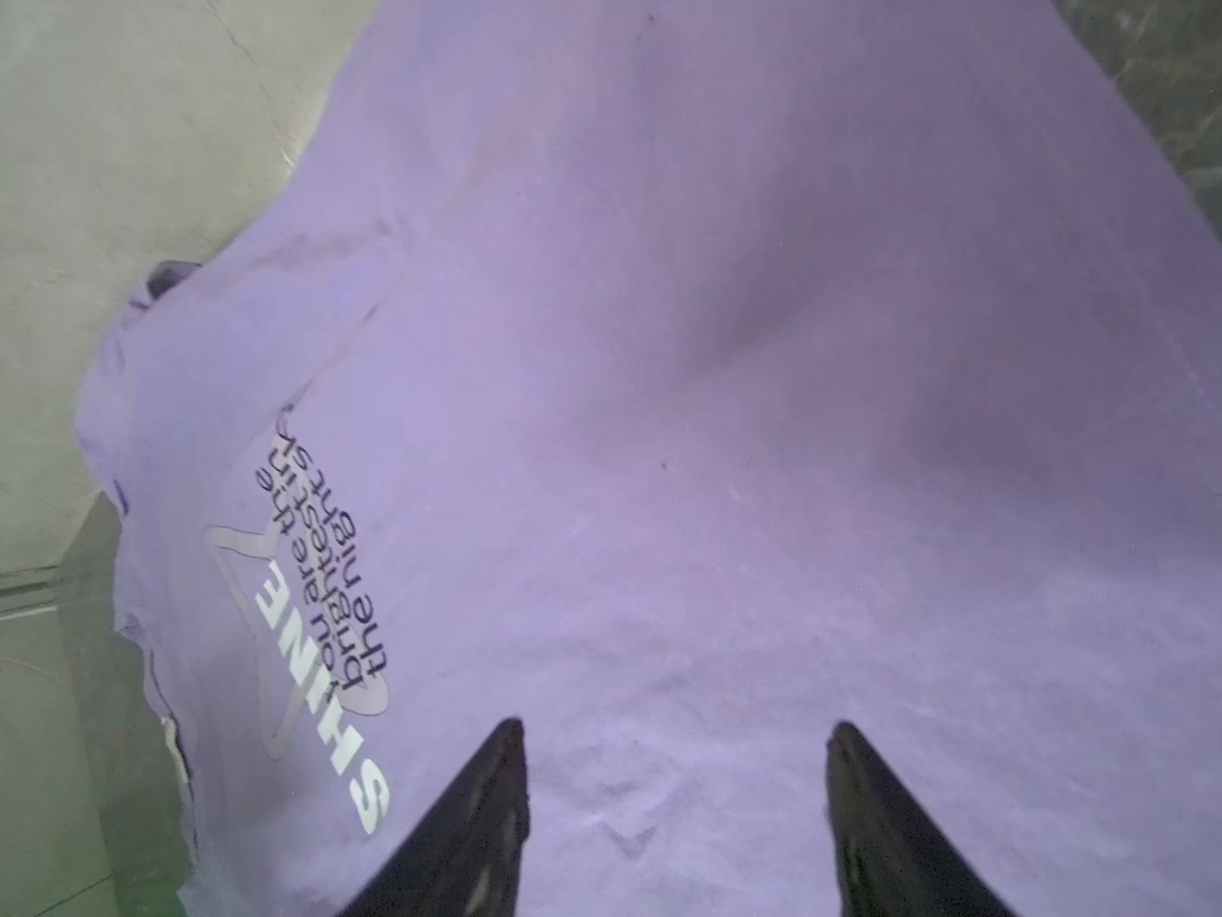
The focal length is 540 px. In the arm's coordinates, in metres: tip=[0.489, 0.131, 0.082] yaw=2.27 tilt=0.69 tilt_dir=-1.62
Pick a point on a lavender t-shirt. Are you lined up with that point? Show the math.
Lavender t-shirt: at (729, 387)
Where the gripper would land, going straight down: (792, 625)
Error right in the image ≈ -0.019 m
Error up in the image ≈ 0.064 m
Image right, in the arm's axes = (cos(yaw), sin(yaw)) = (cos(2.27), sin(2.27)) = (-0.644, 0.765)
Image up, in the arm's axes = (-sin(yaw), cos(yaw)) = (-0.765, -0.644)
Move = error right × image right + error up × image up = -0.019 × (-0.644, 0.765) + 0.064 × (-0.765, -0.644) = (-0.037, -0.056) m
Target = tip + move = (0.489, 0.131) + (-0.037, -0.056) = (0.452, 0.075) m
Length of the move = √((-0.037)² + (-0.056)²) = 0.067 m
Lined up (within 0.02 m)? 0.067 ≥ 0.02, so no
